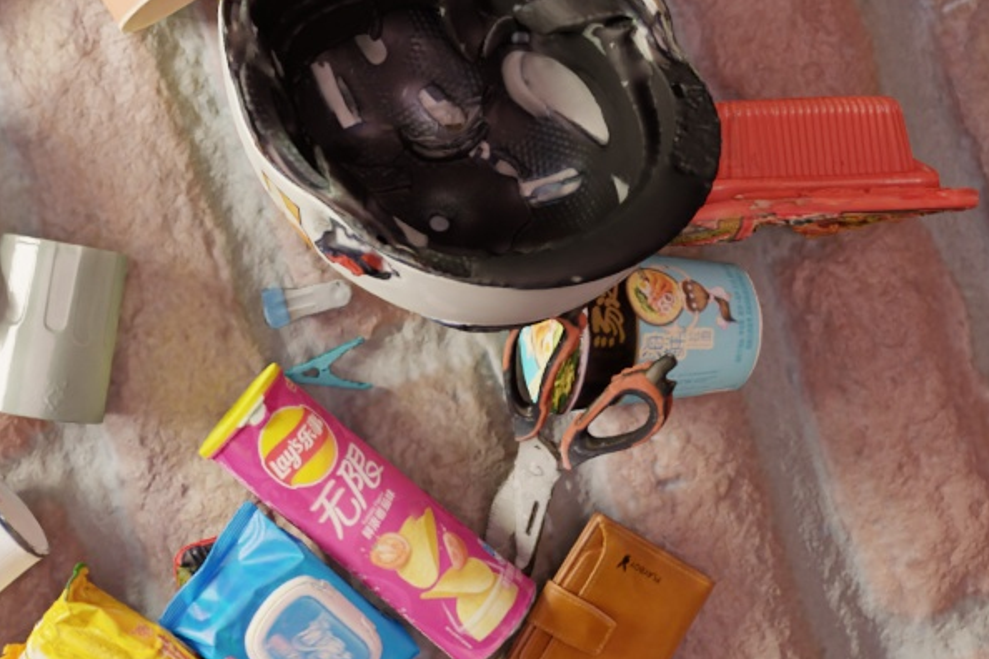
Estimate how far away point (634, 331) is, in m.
0.86
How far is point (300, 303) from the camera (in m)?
0.94
